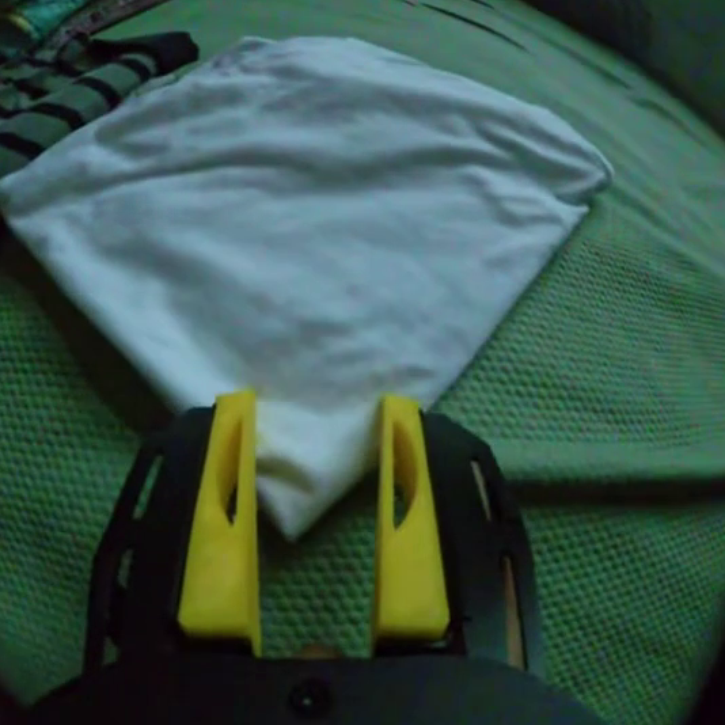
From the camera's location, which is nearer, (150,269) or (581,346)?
(150,269)

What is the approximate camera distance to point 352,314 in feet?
0.55

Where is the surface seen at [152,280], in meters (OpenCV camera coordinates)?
(-0.096, -0.041, 0.159)

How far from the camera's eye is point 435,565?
67mm

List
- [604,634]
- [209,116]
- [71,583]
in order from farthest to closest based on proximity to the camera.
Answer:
[209,116], [604,634], [71,583]

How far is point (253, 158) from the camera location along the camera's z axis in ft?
0.62

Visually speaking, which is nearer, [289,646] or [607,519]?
[289,646]

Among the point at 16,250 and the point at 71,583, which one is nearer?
the point at 71,583

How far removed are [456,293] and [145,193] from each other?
170 mm

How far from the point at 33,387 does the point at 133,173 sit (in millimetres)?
128

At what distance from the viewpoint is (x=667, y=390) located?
0.703 ft

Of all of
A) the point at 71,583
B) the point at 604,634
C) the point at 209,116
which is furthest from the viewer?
the point at 209,116

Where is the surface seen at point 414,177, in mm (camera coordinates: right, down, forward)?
(32, -108, 211)

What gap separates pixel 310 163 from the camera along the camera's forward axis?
194mm

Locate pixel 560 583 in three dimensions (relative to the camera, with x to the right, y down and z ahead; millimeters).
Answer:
(104, 108, 160)

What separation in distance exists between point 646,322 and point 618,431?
3.71 inches

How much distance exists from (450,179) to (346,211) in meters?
0.07

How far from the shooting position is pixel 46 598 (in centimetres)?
11.5

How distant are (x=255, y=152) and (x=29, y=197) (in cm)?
13.6

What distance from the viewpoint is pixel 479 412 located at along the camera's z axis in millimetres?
176

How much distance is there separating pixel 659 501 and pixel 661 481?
0.01 metres

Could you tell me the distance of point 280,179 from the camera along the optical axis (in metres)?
0.19

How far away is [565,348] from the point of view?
203 mm
